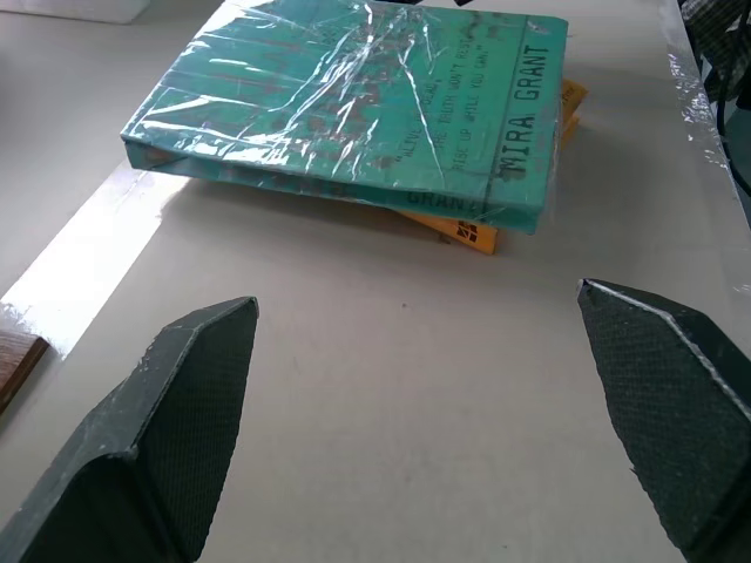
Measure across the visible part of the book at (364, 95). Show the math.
True size ≈ 21.7 cm
Opposite edges: (172, 64), (556, 127)
Apparent size = √((556 - 172)² + (127 - 64)²) = 389 px
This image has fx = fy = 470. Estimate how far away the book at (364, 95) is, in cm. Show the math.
Distance from the camera = focal length × true size / apparent size = 470 × 21.7 / 389 = 26.2 cm
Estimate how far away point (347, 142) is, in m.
0.230
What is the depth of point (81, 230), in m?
0.254
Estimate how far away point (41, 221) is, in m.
0.260
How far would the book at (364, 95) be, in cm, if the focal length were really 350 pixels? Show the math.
Distance from the camera = focal length × true size / apparent size = 350 × 21.7 / 389 = 19.5 cm
